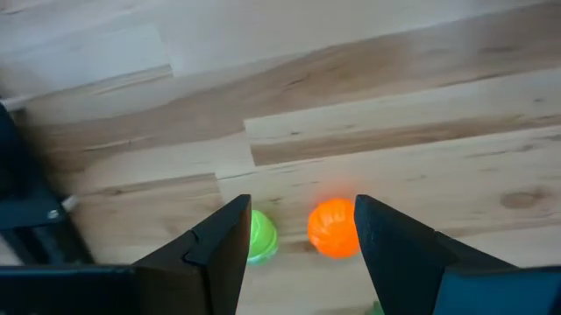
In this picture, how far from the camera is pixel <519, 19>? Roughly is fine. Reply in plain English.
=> I'd say 19 cm.
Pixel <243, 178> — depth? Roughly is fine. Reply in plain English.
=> 26 cm, roughly.
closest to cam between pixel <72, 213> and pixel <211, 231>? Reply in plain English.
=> Pixel <211, 231> is nearer the lens.
